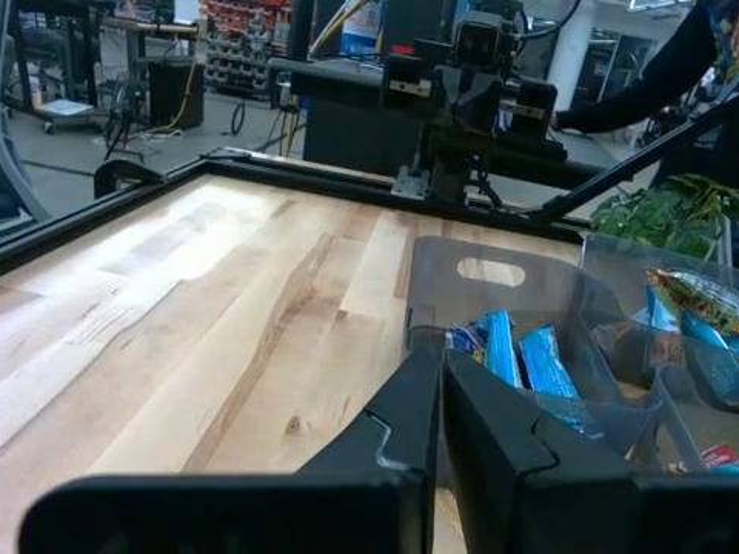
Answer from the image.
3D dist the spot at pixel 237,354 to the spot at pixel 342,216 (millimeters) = 282
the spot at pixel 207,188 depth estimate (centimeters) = 64.4
